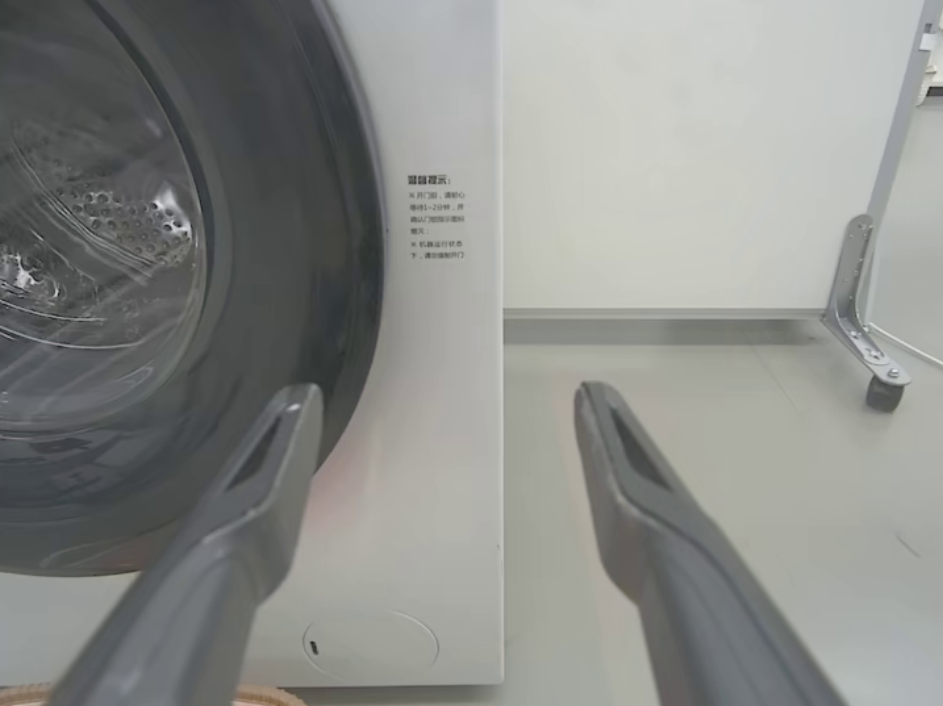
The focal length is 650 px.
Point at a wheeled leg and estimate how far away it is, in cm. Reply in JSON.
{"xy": [842, 321], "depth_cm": 105.7}
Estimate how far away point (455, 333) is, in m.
0.400
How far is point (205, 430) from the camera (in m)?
0.406
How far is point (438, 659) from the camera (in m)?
0.568
